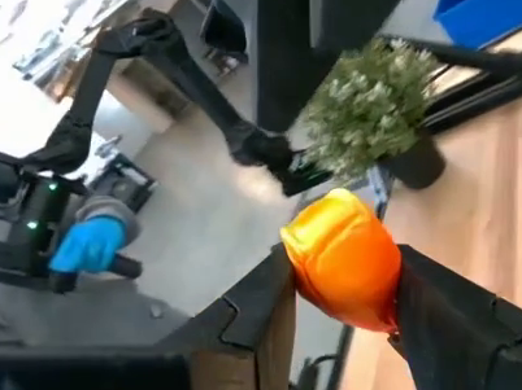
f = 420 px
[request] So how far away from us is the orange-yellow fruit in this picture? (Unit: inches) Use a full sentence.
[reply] The orange-yellow fruit appears at a camera distance of 3.6 inches.
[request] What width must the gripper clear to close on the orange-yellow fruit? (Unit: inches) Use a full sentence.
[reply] The orange-yellow fruit is roughly 0.9 inches across.
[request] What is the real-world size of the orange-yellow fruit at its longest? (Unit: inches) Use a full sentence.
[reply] At its longest, the orange-yellow fruit measures roughly 1.4 inches.
